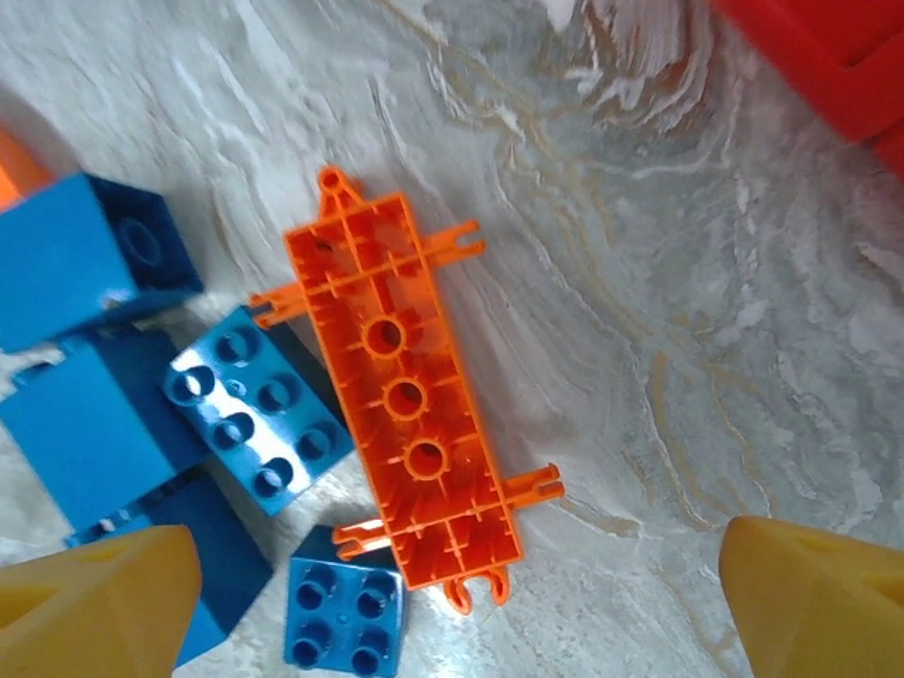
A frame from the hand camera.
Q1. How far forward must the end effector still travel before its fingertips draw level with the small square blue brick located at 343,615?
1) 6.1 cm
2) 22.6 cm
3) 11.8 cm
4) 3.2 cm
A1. 4)

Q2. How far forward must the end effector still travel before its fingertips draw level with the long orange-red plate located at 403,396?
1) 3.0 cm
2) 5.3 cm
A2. 2)

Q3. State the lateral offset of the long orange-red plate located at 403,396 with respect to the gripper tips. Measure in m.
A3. Left by 0.014 m

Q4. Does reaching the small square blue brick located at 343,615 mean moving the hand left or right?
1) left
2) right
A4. 1)

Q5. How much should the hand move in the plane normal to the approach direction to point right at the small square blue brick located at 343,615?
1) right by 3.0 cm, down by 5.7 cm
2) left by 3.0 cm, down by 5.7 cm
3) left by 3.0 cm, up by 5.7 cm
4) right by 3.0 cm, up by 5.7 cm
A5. 2)

